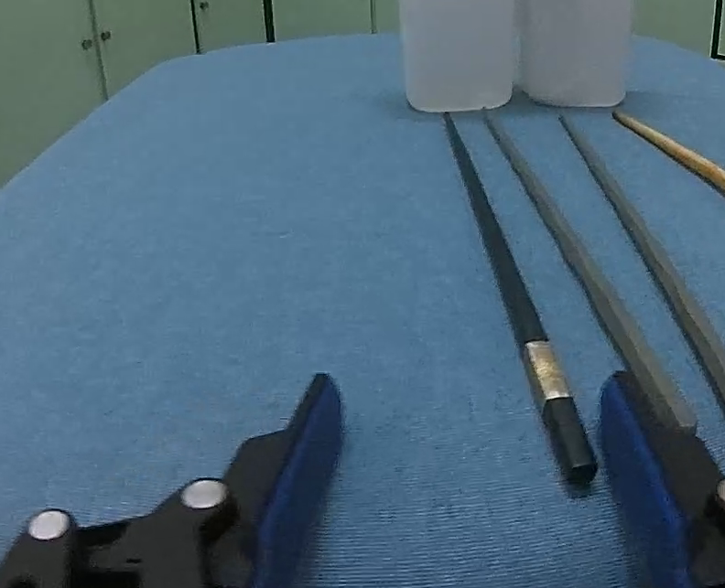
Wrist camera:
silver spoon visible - No.
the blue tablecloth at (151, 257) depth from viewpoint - 208 mm.
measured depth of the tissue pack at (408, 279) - No tissue pack in view.
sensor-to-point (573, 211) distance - 207 mm.
